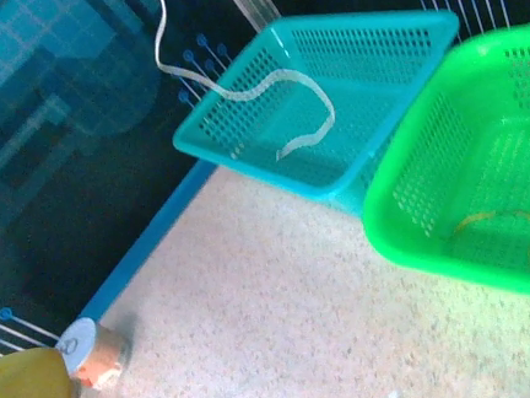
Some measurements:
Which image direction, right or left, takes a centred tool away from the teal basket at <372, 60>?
left
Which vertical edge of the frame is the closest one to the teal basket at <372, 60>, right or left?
right
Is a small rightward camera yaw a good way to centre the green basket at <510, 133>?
yes
